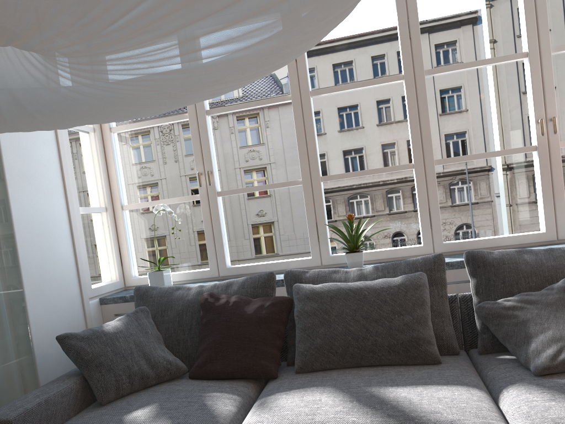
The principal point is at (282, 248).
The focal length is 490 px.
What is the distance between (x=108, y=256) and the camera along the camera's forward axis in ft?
67.6

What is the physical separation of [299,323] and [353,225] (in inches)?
32.9

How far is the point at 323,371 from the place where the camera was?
2.23m

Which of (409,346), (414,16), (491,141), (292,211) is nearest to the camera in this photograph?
(409,346)

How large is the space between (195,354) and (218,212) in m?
1.05

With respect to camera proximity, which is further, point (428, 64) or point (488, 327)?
point (428, 64)

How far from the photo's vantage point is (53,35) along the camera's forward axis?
663 millimetres

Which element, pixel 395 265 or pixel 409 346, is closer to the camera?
pixel 409 346

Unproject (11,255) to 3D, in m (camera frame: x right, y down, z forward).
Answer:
(-1.33, 0.04, 2.39)

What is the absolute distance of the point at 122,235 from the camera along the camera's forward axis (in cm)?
335

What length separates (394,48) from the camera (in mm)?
53925

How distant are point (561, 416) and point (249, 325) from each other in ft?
4.38

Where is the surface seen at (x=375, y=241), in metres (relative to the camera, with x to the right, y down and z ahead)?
(10.92, -0.84, 57.31)

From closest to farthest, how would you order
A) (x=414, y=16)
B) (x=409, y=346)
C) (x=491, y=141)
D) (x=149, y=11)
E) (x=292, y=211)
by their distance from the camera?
(x=149, y=11) → (x=409, y=346) → (x=414, y=16) → (x=491, y=141) → (x=292, y=211)

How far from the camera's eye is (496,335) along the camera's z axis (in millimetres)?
2111

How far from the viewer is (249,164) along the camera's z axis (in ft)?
199

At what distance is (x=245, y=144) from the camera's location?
60.3 m

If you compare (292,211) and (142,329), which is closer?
(142,329)

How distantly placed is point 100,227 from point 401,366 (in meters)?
37.4

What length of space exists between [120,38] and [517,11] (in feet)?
181

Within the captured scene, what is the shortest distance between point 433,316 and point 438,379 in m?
0.42

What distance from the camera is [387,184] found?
185ft

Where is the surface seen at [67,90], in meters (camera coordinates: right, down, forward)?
(-0.42, -0.31, 0.96)
